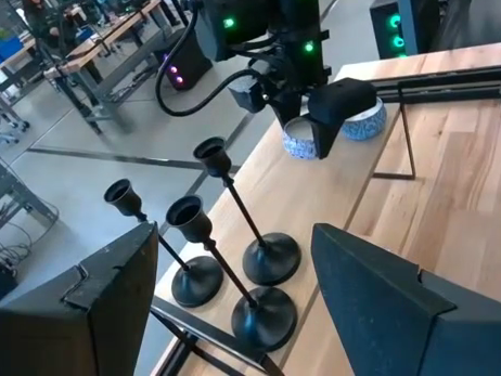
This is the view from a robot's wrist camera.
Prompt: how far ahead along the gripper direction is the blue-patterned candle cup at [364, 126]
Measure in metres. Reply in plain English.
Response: About 0.361m, forward only.

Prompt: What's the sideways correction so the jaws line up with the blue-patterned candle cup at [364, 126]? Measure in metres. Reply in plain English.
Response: 0.199m to the right, approximately.

